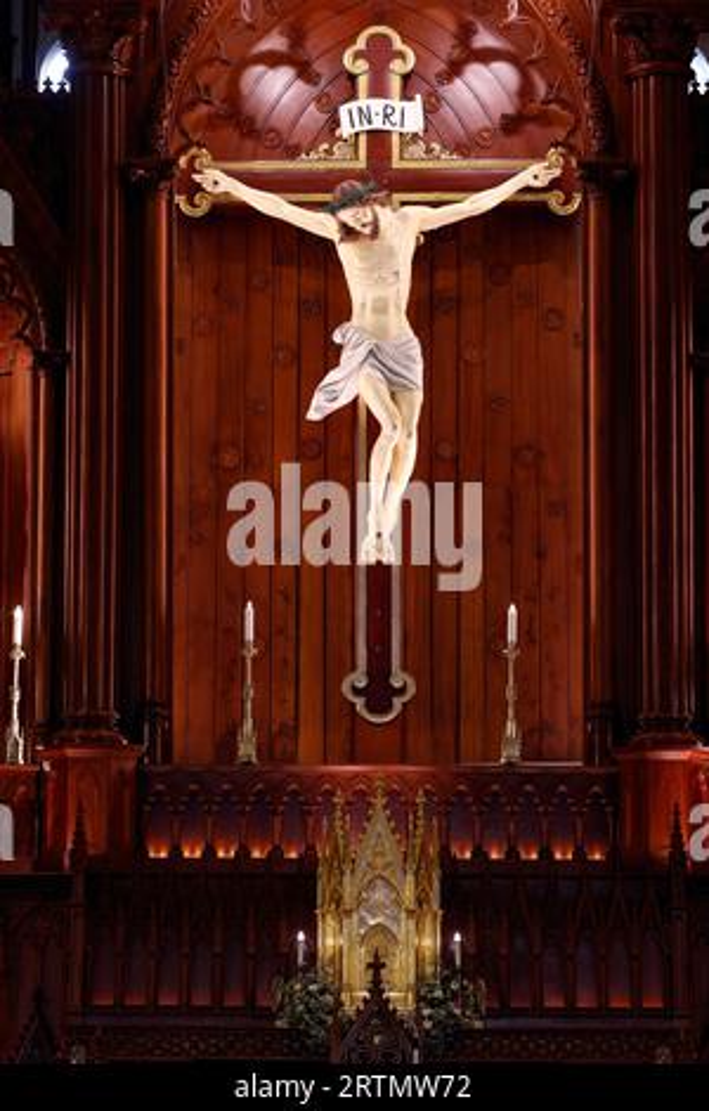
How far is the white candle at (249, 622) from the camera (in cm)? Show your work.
Opposite edges: (249, 600), (249, 644)
Physical size ≈ 26.6 cm
Size in pixels = 644 − 600 = 44 px
Focal length ≈ 3400 px
Depth = focal length × physical size / size in pixels = 3400 × 26.6 / 44 = 2055.5 cm
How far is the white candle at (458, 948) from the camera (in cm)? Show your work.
Opposite edges: (458, 930), (458, 971)
Physical size ≈ 22.2 cm
Size in pixels = 971 − 930 = 41 px
Depth = focal length × physical size / size in pixels = 3400 × 22.2 / 41 = 1841.0 cm
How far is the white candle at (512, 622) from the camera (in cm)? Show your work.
Opposite edges: (512, 603), (512, 647)
Physical size ≈ 26.6 cm
Size in pixels = 647 − 603 = 44 px
Depth = focal length × physical size / size in pixels = 3400 × 26.6 / 44 = 2055.5 cm
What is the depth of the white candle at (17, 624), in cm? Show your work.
Opposite edges: (18, 604), (17, 650)
Physical size ≈ 27.3 cm
Size in pixels = √((18 − 17)² + (650 − 604)²) = 46 px
Depth = focal length × physical size / size in pixels = 3400 × 27.3 / 46 = 2017.8 cm
